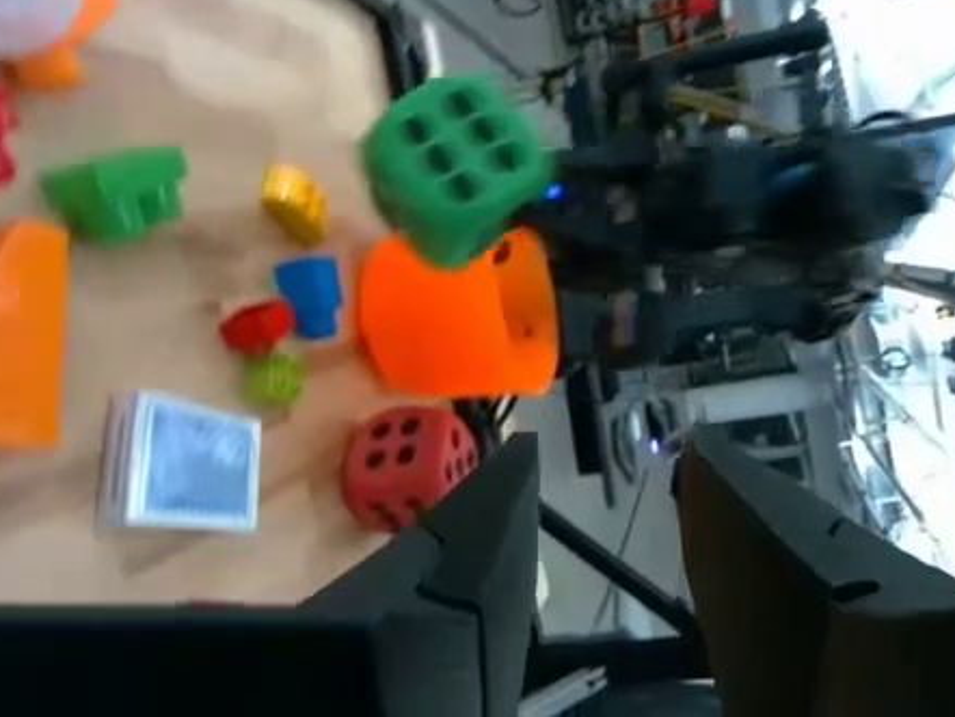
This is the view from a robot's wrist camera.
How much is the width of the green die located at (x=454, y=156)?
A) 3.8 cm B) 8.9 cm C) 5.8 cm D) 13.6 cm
B)
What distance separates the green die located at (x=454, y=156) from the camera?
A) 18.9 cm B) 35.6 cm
B)
